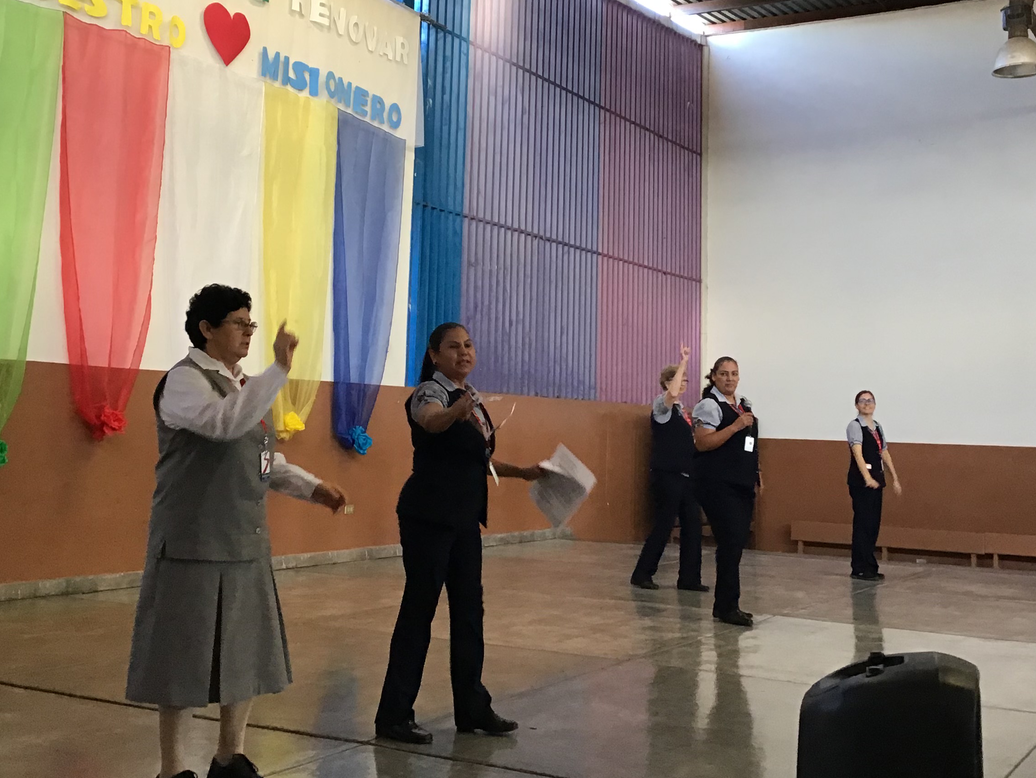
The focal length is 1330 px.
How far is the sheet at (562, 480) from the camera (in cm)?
513.0
